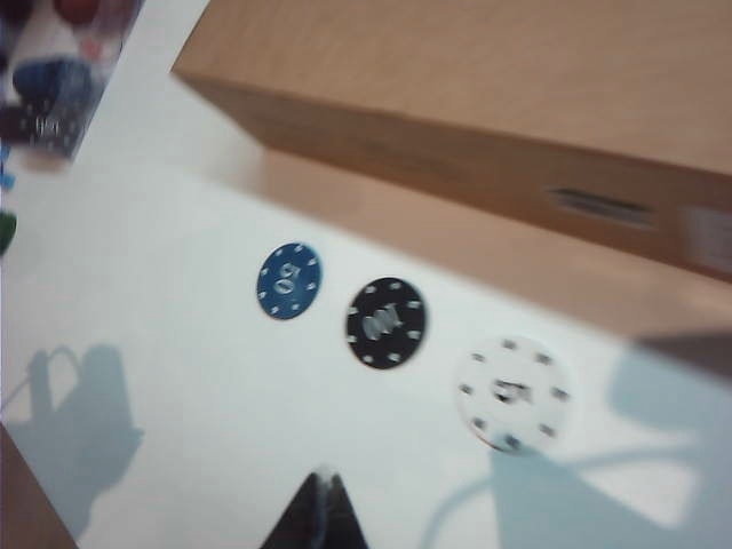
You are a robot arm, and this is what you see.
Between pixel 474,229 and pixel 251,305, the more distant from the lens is pixel 251,305.
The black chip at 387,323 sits 21.7 cm from the camera.
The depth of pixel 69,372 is 32.2 cm.
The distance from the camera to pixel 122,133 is 38.4 cm.
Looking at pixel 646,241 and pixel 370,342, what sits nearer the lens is pixel 646,241.
